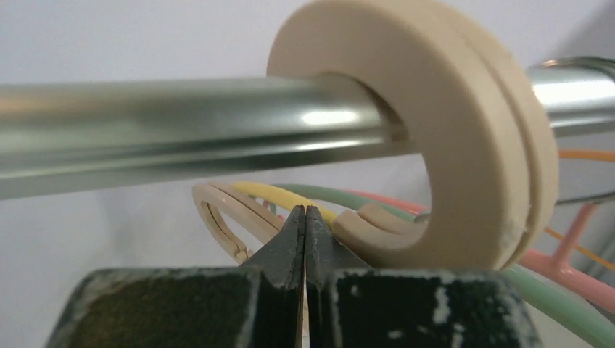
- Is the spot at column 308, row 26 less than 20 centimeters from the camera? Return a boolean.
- true
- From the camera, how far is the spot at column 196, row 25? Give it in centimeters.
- 28.1 centimeters
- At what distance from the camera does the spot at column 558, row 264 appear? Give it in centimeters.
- 15.8 centimeters
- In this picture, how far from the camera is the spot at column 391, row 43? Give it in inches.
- 2.4 inches
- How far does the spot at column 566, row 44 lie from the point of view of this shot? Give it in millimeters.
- 384 millimeters
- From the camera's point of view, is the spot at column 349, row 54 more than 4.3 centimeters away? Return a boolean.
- true
